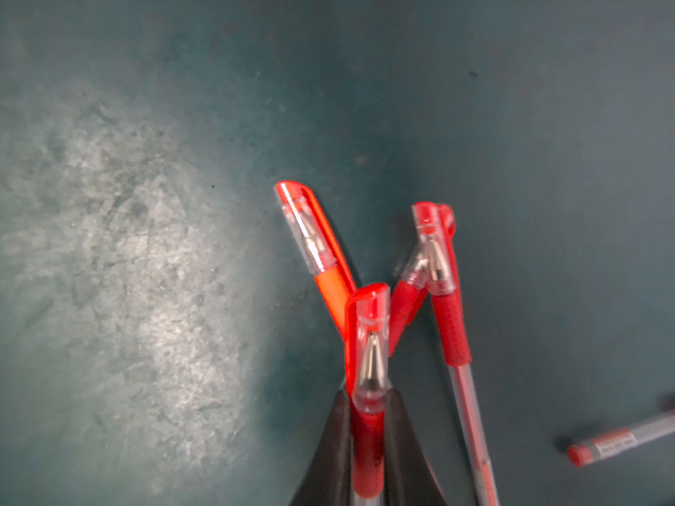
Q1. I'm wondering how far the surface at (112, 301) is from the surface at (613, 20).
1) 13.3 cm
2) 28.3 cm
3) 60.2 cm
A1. 2

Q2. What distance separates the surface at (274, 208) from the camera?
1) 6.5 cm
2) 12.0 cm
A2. 2

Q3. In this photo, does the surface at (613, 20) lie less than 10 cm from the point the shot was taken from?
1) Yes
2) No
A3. 2

